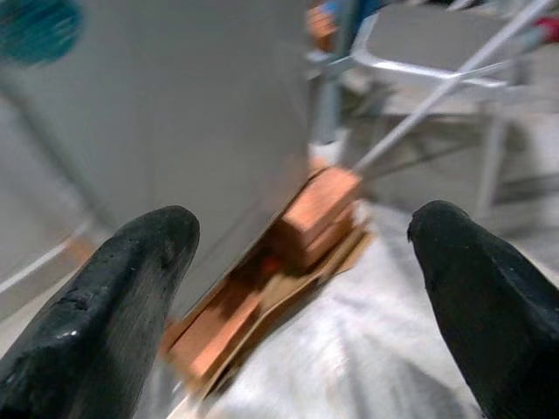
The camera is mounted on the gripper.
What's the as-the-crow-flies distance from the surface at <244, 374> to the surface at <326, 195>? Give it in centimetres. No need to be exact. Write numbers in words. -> forty-four centimetres
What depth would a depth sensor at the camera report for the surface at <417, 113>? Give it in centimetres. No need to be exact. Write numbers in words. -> eighty-one centimetres
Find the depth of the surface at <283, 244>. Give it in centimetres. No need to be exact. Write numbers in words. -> eighty-six centimetres
